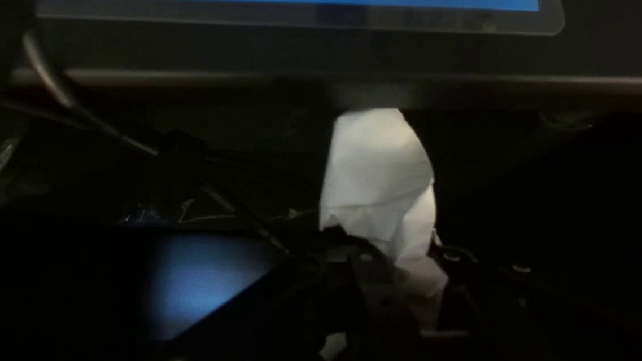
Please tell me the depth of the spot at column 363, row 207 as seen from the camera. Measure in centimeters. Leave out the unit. 13.5
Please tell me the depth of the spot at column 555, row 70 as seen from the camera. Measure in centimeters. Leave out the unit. 11.8
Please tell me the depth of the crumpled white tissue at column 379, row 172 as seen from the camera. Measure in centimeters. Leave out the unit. 13.2
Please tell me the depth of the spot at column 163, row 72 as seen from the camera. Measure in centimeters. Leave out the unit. 11.2
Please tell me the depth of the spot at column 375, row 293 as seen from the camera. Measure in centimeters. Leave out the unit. 9.8
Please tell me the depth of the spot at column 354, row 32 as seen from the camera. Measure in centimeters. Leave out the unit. 11.7
